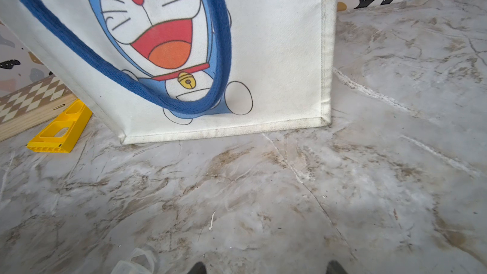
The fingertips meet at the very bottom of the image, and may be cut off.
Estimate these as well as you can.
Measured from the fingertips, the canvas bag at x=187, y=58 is 19 centimetres away.
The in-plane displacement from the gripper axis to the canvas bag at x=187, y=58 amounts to 8 centimetres to the left and 8 centimetres up.
